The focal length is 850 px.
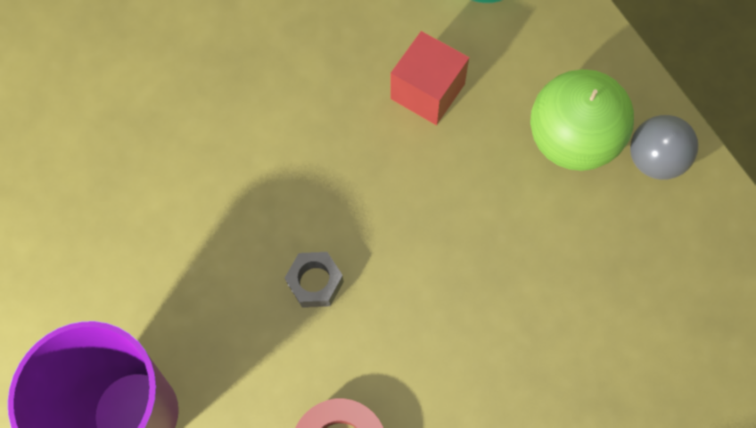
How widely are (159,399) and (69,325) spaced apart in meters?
0.062

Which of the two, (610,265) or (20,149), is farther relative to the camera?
(20,149)

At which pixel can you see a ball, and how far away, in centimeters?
[664,147], 53.8 centimeters

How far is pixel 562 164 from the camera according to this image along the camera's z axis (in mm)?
551

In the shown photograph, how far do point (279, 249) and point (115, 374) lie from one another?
0.424 feet

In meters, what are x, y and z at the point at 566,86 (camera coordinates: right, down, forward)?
(0.119, -0.081, 0.535)

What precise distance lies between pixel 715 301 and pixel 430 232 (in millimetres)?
189

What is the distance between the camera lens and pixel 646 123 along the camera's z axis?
0.551m

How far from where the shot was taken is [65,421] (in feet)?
1.597

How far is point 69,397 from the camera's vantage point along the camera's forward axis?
0.495m

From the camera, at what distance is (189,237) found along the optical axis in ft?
1.862

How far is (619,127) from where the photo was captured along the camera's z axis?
530 mm

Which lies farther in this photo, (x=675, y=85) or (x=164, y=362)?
(x=675, y=85)

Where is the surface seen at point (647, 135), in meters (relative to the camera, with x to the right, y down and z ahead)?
(0.174, -0.050, 0.544)

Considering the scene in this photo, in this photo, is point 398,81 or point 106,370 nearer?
point 106,370

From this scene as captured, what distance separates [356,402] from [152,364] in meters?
0.129

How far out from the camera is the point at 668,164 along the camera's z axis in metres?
0.541

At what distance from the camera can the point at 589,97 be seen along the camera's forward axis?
52.8 centimetres
